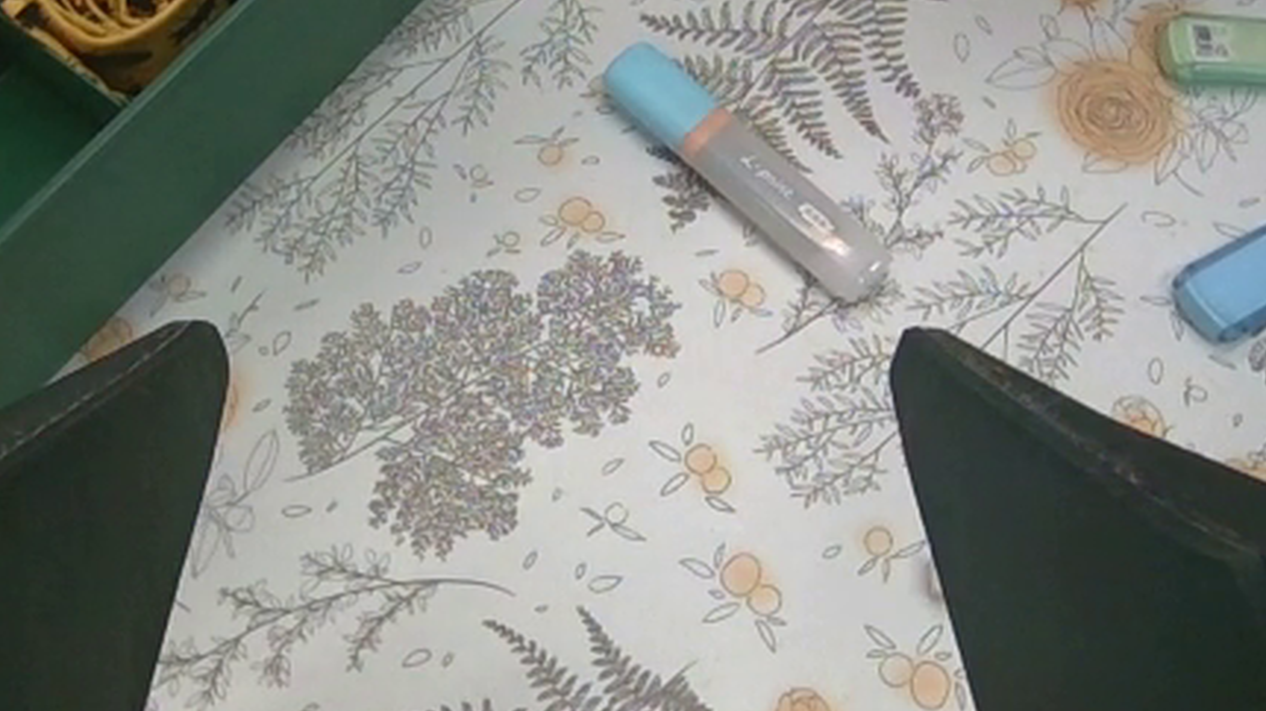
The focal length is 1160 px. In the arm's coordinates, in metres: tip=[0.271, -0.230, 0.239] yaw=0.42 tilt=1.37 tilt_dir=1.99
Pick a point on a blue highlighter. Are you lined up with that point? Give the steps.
Blue highlighter: at (1232, 292)
Spot straight below the gripper: (581, 625)
Gap right in the image ≈ 0.207 m
Gap up in the image ≈ 0.096 m
Image right, in the arm's axes = (cos(yaw), sin(yaw)) = (cos(0.42), sin(0.42)) = (0.913, 0.408)
Image up, in the arm's axes = (-sin(yaw), cos(yaw)) = (-0.408, 0.913)
Move = gap right × image right + gap up × image up = 0.207 × (0.913, 0.408) + 0.096 × (-0.408, 0.913) = (0.150, 0.172) m
Target = tip + move = (0.271, -0.230) + (0.150, 0.172) = (0.421, -0.058) m
Distance to move = √(0.150² + 0.172²) = 0.228 m
Lined up (within 0.02 m)? 0.228 ≥ 0.02, so no
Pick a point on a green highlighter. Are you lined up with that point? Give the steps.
Green highlighter: at (1252, 54)
Spot straight below the gripper: (581, 625)
Gap right in the image ≈ 0.237 m
Gap up in the image ≈ 0.185 m
Image right, in the arm's axes = (cos(yaw), sin(yaw)) = (cos(0.42), sin(0.42)) = (0.913, 0.408)
Image up, in the arm's axes = (-sin(yaw), cos(yaw)) = (-0.408, 0.913)
Move = gap right × image right + gap up × image up = 0.237 × (0.913, 0.408) + 0.185 × (-0.408, 0.913) = (0.141, 0.266) m
Target = tip + move = (0.271, -0.230) + (0.141, 0.266) = (0.412, 0.036) m
Distance to move = √(0.141² + 0.266²) = 0.301 m
Lined up (within 0.02 m)? 0.301 ≥ 0.02, so no
